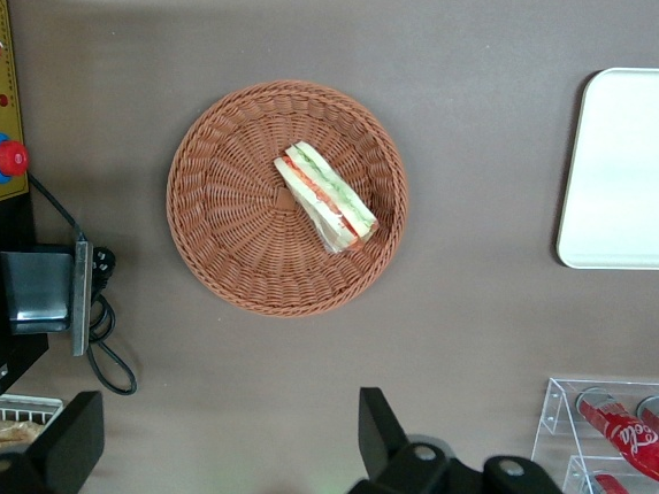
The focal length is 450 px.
**From this vantage point, how far off is the basket at x=222, y=207?
[a] 0.065m [b] 0.135m [c] 0.584m [d] 0.281m**
[c]

**Quick check: how far is the basket at x=222, y=207 from the sandwich at x=324, y=198?
[a] 0.243m [b] 0.097m [c] 0.154m**
[c]

**Tell me the width of the basket at x=222, y=207 in the real world.
[a] 0.290m [b] 0.107m [c] 0.176m**
[a]

**Find the distance between the sandwich at x=324, y=198 and the camera.
[a] 0.930m [b] 1.734m [c] 0.499m**
[c]

